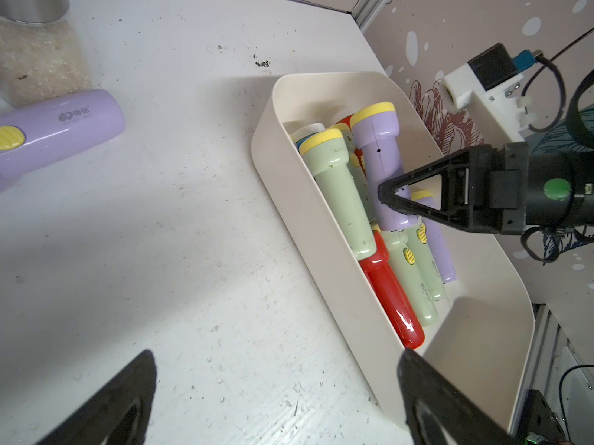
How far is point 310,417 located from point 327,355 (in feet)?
0.17

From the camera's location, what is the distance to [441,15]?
1.736ft

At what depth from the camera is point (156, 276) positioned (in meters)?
0.19

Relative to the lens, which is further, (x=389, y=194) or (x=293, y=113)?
(x=293, y=113)

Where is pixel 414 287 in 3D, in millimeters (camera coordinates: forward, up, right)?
(297, -69, 130)

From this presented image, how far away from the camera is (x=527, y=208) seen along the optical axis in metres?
0.21

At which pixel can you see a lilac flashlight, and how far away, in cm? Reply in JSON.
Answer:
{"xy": [382, 154], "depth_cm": 26.4}

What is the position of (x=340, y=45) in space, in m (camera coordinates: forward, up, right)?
(0.496, 0.327, 0.083)

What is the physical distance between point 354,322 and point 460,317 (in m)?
0.23

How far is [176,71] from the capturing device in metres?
0.27

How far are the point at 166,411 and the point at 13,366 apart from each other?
3.75 inches

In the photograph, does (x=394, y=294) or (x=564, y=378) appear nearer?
(x=394, y=294)

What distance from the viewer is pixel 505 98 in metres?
0.23

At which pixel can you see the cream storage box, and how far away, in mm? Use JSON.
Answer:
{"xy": [307, 216], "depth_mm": 233}

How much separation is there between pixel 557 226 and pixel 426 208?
0.306ft

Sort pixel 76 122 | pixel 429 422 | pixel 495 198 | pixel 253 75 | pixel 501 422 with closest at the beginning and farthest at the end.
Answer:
pixel 429 422 → pixel 76 122 → pixel 495 198 → pixel 501 422 → pixel 253 75

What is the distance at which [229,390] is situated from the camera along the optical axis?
0.20 meters

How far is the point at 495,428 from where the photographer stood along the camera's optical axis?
6.6cm

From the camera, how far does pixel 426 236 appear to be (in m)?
0.36
